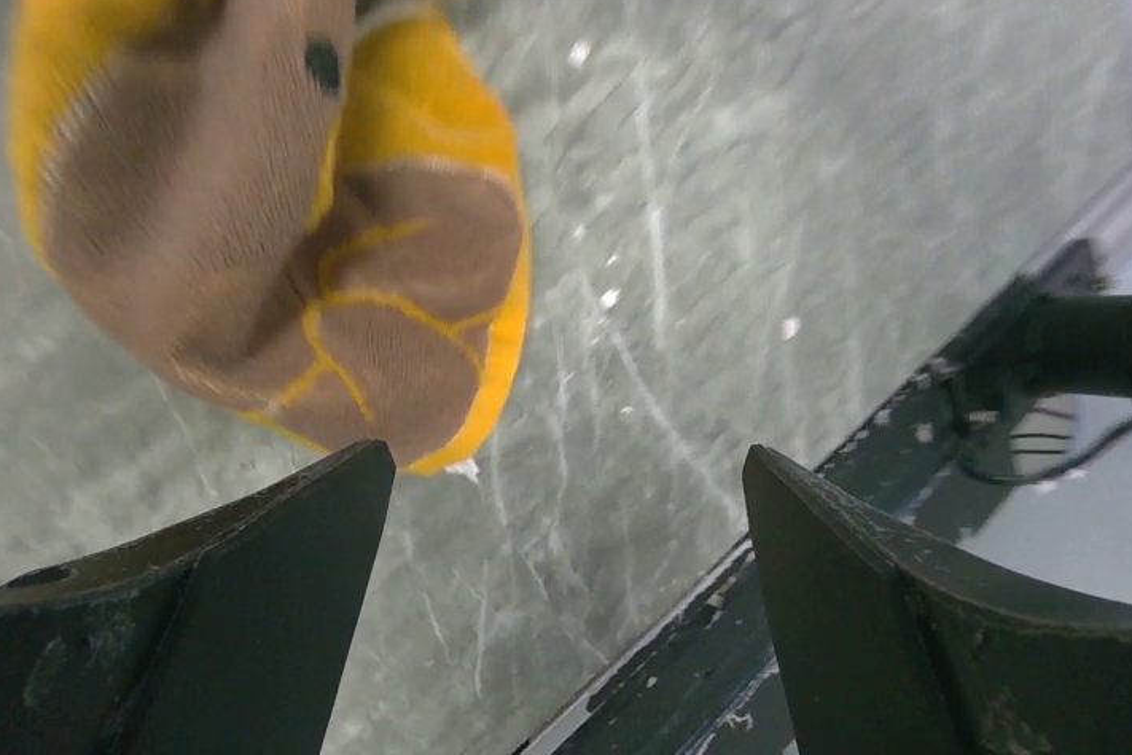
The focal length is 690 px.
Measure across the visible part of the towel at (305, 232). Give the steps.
Actual span ≈ 13.1 cm
Endpoints: (26, 232), (527, 232)
Span in the image = 527 - 26 = 501 px
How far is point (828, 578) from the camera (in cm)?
9.8
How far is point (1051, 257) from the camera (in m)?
0.47
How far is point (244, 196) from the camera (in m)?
0.16
